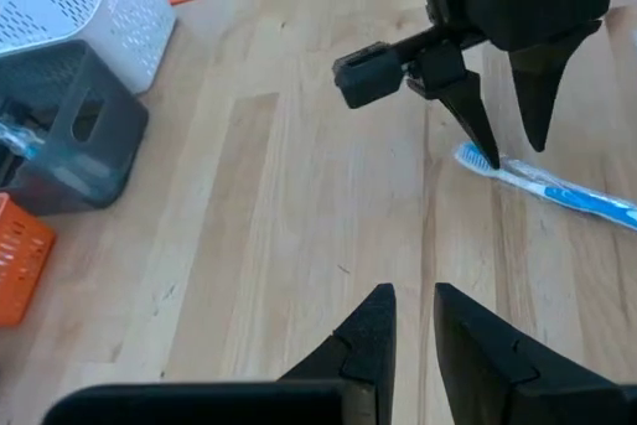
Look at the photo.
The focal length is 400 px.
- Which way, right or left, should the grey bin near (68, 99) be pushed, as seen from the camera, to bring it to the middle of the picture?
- Right.
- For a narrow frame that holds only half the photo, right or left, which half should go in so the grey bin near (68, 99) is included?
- Left.
